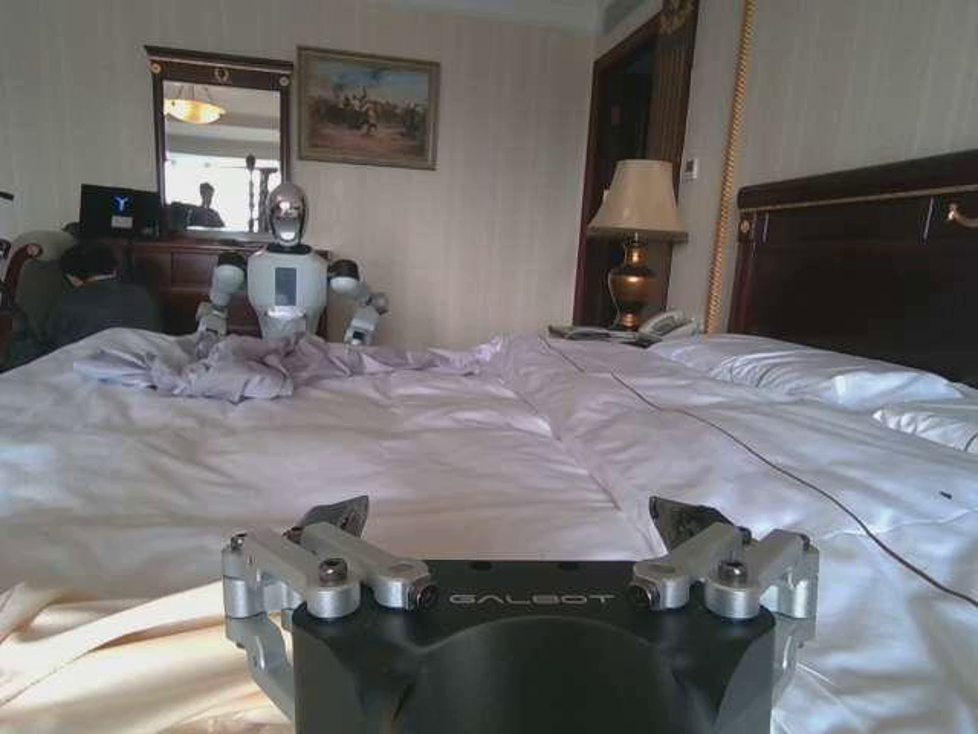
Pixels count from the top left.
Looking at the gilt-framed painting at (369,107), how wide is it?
About 2.6ft
